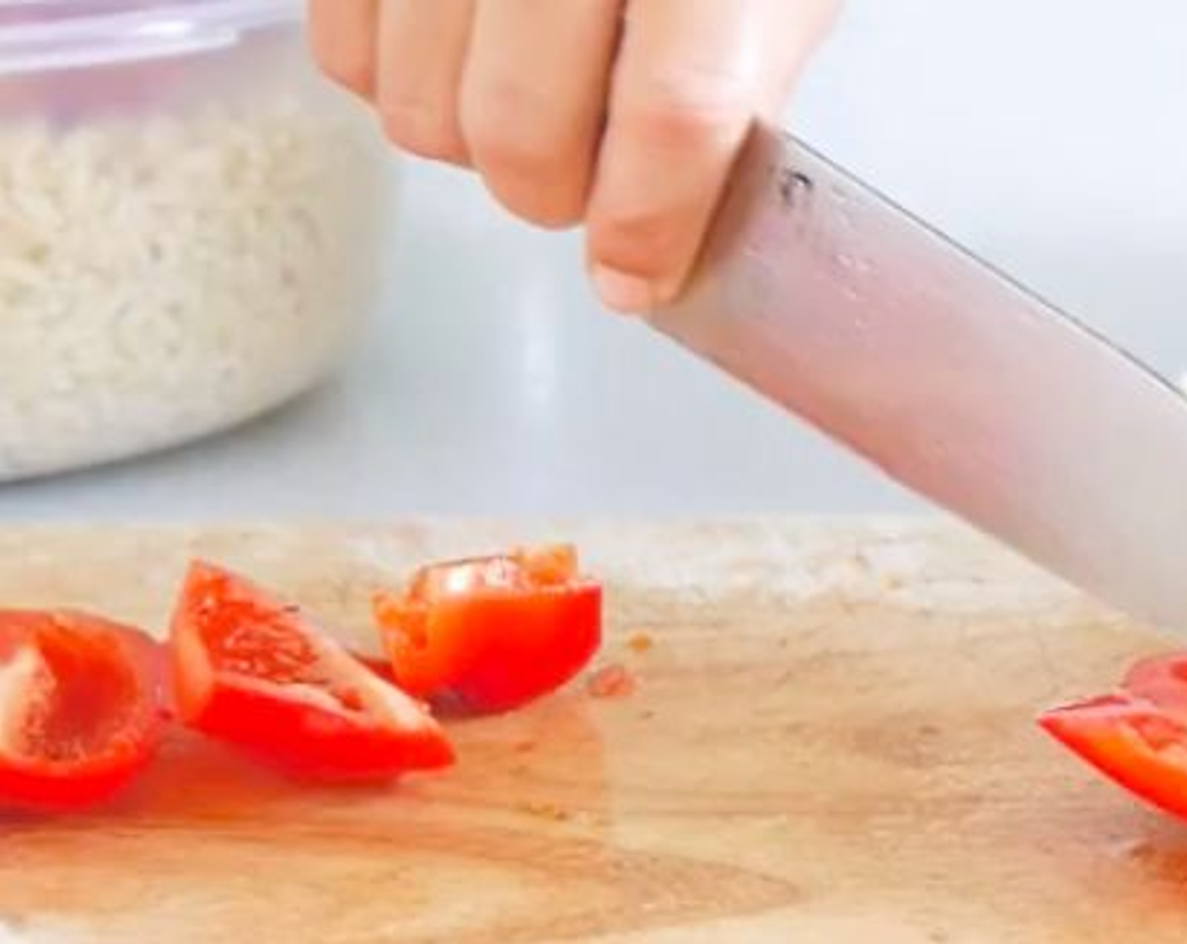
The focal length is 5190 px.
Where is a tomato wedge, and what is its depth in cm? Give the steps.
Pixel: (288, 688)
Endpoints: (174, 616), (443, 766)
Apparent span = √((443 − 174)² + (766 − 616)²) = 308 px
True span ≈ 4.6 cm
Distance = focal length × true span / apparent span = 5190 × 4.6 / 308 = 77.5 cm
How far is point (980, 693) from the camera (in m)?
0.808
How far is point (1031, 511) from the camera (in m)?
0.750
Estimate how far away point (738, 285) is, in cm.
73.3
